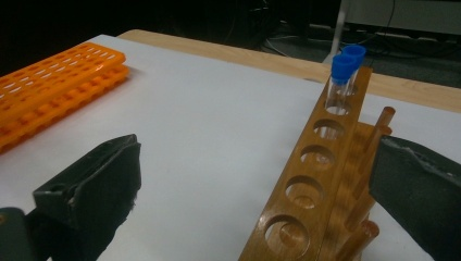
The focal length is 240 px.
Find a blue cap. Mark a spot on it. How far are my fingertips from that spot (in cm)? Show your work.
Where the fingertips would meet: pixel (248, 144), depth ≈ 11.2 cm
Blue cap: pixel (343, 67), depth ≈ 17.1 cm
Forward = object depth - fingertip depth = 17.1 - 11.2 = 5.9 cm
Right of the fingertips ≈ 7.3 cm
Down from the fingertips ≈ -5.2 cm
Total distance = √(forward² + right² + down²) = √(5.9² + 7.3² + (-5.2)²) = 10.7 cm
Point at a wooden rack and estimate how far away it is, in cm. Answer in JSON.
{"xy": [314, 226], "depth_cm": 12.6}
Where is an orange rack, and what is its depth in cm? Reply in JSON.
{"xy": [53, 86], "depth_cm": 34.4}
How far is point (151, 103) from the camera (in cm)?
36.9
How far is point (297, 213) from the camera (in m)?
0.13
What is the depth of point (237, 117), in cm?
32.6
